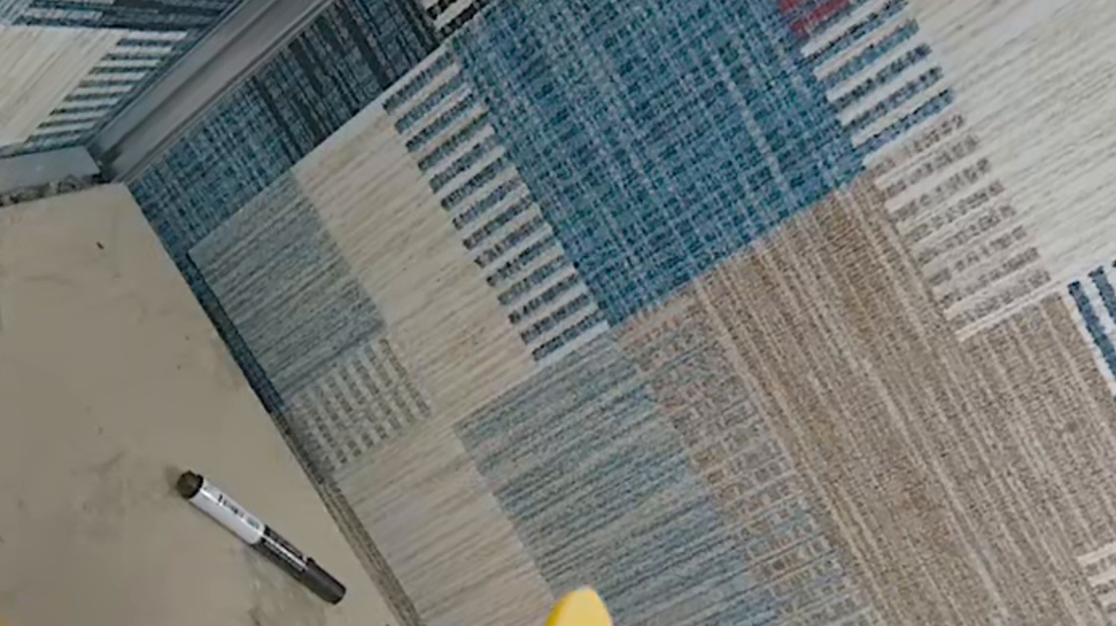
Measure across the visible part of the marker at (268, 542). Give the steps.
True span ≈ 14.3 cm
Opposite edges: (177, 476), (343, 596)
Span in the image = sqrt((343 - 177)^2 + (596 - 476)^2) = 205 px
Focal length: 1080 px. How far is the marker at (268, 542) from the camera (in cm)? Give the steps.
Depth = focal length * true span / span in the image = 1080 * 14.3 / 205 = 75.3 cm
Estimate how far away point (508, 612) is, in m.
0.857
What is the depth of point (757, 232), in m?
0.712
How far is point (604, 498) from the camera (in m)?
0.804
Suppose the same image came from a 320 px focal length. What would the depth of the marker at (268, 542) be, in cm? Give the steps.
Depth = focal length * true span / span in the image = 320 * 14.3 / 205 = 22.3 cm
